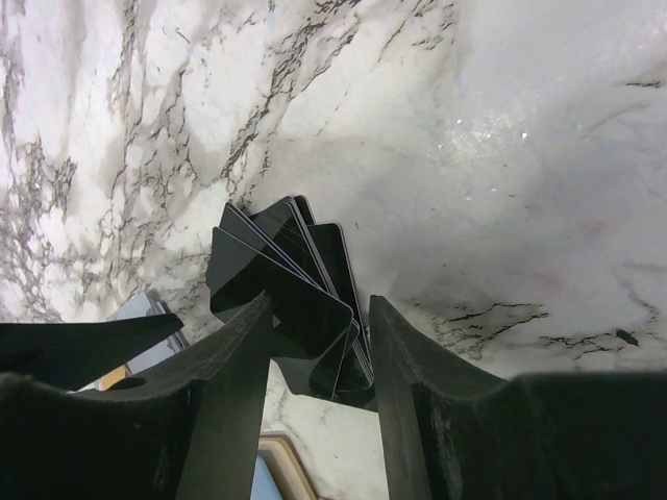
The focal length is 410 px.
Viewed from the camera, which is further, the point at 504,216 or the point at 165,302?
the point at 165,302

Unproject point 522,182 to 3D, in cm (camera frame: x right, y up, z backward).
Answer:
(5.3, 2.0, -11.6)

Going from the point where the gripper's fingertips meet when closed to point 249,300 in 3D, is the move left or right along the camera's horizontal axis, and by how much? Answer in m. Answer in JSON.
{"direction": "left", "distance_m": 0.036}

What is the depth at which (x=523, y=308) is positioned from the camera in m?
0.127

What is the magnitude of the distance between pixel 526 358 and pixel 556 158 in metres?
0.063

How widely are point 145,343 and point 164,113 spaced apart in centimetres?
12.0

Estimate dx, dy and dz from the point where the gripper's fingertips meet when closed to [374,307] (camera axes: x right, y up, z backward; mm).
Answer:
(18, 2, 19)

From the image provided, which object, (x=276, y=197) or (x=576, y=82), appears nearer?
(x=576, y=82)

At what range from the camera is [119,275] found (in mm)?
299

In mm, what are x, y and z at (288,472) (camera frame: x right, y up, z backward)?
(-27, -123, -226)

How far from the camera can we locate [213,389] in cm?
7.8

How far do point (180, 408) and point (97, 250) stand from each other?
0.295 metres

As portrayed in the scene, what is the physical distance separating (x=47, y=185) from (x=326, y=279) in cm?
29.2

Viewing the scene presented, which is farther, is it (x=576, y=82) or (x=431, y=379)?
(x=576, y=82)

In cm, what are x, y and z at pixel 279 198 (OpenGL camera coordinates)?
(-2.4, 2.3, -17.6)

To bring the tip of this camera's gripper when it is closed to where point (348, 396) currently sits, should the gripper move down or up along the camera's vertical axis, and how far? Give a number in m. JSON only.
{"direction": "down", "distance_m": 0.045}

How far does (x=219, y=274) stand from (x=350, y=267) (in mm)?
79

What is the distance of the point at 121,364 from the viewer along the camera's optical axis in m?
0.214

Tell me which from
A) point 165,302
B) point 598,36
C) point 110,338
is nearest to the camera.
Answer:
point 598,36

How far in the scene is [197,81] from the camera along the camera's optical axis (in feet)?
0.610

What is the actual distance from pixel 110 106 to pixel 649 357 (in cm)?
27.6

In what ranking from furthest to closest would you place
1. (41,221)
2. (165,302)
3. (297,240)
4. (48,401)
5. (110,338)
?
(41,221) > (165,302) > (110,338) > (297,240) > (48,401)

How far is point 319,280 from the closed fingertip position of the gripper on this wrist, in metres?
0.022

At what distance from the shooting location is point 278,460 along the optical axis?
22.8 centimetres

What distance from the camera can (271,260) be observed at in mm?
181

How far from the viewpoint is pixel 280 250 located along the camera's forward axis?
177 mm

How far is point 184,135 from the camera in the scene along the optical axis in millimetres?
203
